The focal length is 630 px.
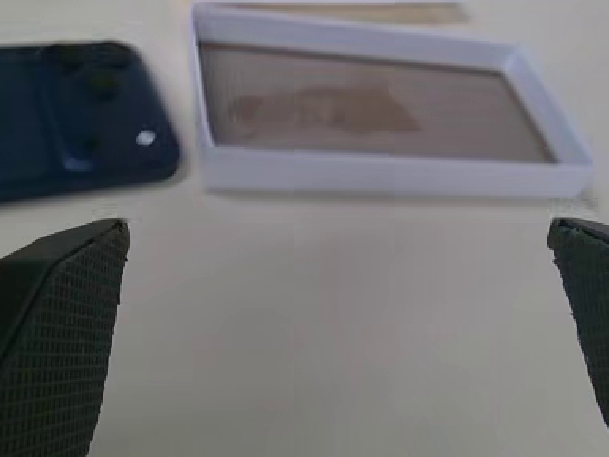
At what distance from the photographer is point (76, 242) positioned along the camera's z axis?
78mm

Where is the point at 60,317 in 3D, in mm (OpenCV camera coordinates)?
(-28, 10, 71)

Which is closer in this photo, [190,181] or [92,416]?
[92,416]

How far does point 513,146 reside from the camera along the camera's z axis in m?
0.29

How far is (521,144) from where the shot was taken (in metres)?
0.29

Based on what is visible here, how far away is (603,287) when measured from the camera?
8.7 centimetres

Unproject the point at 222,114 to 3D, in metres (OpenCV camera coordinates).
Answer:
(-0.034, -0.047, 0.253)

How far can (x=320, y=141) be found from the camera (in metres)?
0.26

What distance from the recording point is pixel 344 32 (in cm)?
29.5

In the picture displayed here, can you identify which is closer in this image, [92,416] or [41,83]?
[92,416]

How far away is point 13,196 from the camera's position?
0.20 meters

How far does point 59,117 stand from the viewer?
0.753ft

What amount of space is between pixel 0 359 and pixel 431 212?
199 mm

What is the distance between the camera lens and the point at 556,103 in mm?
305

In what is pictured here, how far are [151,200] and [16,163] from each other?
0.158 ft

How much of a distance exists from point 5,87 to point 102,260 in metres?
0.18

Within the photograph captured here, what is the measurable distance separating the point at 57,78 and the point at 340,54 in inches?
5.22

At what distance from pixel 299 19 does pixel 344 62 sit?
0.03 meters

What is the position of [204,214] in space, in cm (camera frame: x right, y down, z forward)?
(-3.5, -0.5, 21.8)

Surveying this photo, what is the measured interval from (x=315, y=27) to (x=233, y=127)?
76 millimetres

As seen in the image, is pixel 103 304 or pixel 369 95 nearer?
pixel 103 304
